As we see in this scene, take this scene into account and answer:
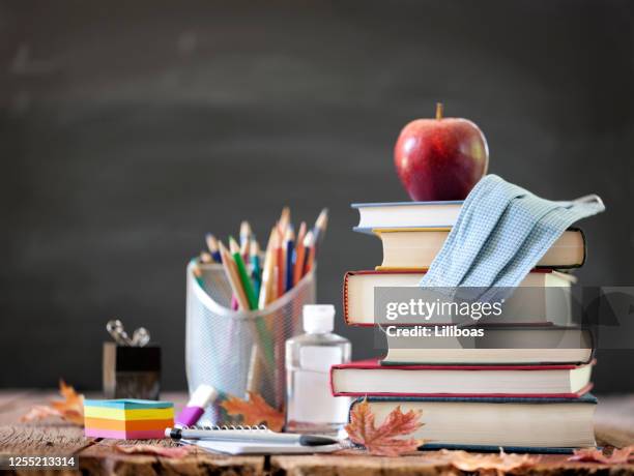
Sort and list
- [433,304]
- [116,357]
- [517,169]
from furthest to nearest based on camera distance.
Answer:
[517,169] → [116,357] → [433,304]

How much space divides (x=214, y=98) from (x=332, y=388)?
912 millimetres

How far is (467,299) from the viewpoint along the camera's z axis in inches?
33.8

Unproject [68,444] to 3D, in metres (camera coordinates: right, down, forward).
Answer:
(-0.25, 0.21, 0.86)

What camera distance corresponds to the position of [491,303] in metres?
0.87

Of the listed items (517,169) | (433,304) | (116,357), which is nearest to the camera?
(433,304)

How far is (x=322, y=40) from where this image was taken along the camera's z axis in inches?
65.2

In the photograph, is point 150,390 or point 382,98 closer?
point 150,390

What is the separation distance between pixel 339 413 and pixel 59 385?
0.81 metres

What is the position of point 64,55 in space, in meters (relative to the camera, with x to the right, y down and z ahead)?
(-0.50, -0.36, 1.69)

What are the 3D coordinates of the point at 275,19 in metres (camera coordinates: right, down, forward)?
(-0.08, -0.43, 1.67)

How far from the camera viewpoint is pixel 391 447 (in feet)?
2.68

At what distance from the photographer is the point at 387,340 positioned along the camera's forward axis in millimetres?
886

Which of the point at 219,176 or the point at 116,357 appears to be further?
the point at 219,176

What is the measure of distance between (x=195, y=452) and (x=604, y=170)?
1.10 m

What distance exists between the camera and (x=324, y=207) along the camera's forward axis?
1629 millimetres

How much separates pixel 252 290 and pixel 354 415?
33cm

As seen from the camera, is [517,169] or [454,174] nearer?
[454,174]

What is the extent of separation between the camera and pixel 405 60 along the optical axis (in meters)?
1.64

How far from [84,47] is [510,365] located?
1174 millimetres

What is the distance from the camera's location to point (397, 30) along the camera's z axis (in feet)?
5.39

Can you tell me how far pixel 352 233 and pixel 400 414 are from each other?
2.67 feet

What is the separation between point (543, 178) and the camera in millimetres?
1608
